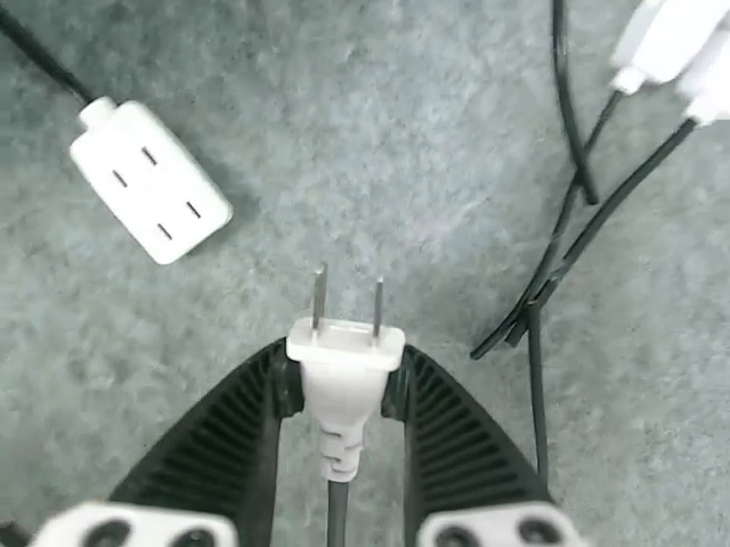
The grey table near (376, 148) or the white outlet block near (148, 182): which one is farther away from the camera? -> the grey table
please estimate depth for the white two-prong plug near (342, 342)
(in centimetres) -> 12.0 centimetres
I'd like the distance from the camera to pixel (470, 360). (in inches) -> 9.1 inches
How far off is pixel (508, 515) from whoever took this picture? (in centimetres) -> 7.6 centimetres
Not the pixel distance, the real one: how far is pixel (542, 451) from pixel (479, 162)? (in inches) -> 5.6 inches
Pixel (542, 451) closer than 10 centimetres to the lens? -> nope
